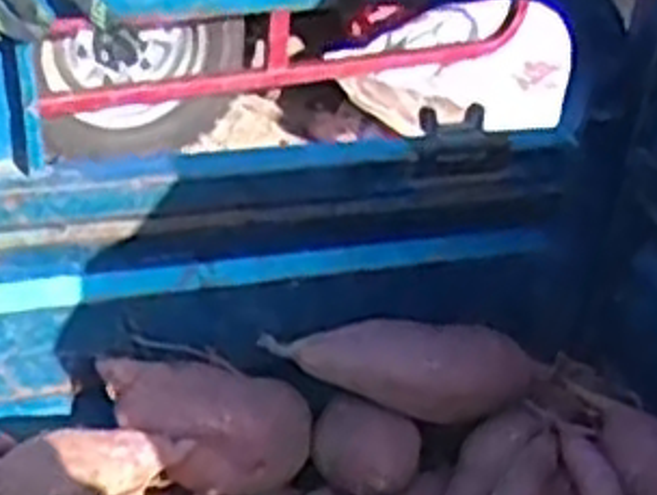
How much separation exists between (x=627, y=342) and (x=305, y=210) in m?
0.33

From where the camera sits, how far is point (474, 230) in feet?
3.43

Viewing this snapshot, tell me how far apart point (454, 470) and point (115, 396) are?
28.3 centimetres

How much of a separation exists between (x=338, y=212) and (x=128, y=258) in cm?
17.1

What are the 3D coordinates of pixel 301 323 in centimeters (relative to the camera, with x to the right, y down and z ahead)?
(-2.3, 6.4, 102.6)

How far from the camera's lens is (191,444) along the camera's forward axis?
93.2 centimetres

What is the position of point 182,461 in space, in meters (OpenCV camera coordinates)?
(-0.113, 0.166, 0.934)

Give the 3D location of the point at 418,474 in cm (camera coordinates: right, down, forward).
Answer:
(7.4, 18.7, 98.5)

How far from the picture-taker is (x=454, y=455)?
99.9 cm

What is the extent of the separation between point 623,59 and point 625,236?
155 millimetres

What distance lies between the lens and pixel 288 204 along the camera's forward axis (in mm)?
969

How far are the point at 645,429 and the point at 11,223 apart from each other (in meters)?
0.52

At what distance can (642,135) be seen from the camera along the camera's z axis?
0.98 metres

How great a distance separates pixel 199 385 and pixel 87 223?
16.6cm

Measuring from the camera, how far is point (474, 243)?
1055 millimetres

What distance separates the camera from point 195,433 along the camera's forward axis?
3.052 feet

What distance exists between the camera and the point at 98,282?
95.9cm

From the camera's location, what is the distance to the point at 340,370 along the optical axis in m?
0.97
